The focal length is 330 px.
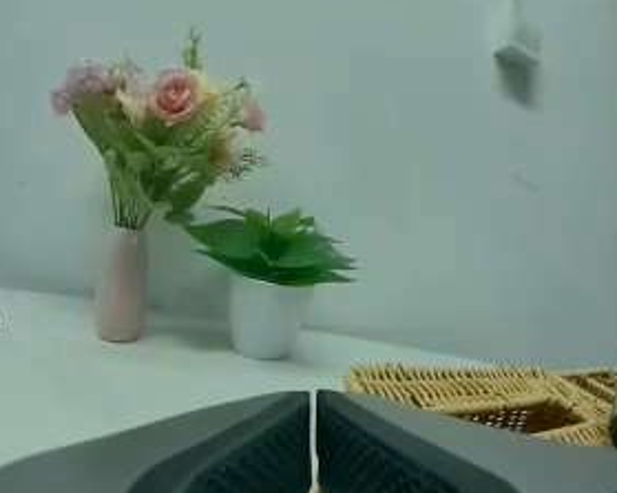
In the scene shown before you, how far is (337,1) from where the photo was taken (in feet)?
1.53

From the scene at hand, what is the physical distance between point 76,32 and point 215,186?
1.071 feet

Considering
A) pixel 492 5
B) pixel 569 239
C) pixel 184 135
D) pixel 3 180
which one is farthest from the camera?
pixel 569 239

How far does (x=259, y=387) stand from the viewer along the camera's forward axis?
33.0 centimetres

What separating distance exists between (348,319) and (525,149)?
490 millimetres

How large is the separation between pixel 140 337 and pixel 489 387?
1.211ft

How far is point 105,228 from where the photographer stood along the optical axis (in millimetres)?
440

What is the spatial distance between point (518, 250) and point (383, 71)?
43.9cm

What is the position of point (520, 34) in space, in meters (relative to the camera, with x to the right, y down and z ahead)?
(0.405, -0.404, 0.505)

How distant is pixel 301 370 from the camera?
0.39m

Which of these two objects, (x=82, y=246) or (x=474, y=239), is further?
(x=474, y=239)

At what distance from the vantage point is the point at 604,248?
2.278ft

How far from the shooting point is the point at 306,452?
0.323ft

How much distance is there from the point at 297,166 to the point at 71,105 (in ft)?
1.00

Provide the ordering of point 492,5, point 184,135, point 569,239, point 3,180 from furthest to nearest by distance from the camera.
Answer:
point 569,239
point 492,5
point 3,180
point 184,135

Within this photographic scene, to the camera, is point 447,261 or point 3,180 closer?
point 3,180

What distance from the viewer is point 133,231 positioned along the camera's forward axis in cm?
34.3

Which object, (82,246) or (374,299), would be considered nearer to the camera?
(82,246)

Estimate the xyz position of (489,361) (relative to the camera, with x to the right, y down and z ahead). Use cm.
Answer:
(37.4, 24.2, 62.7)

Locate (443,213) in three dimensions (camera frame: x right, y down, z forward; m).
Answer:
(0.235, -0.057, 0.557)

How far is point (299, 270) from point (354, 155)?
24.2 centimetres

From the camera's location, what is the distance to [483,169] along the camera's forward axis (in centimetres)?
56.7

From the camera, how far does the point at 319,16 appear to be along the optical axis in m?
0.46
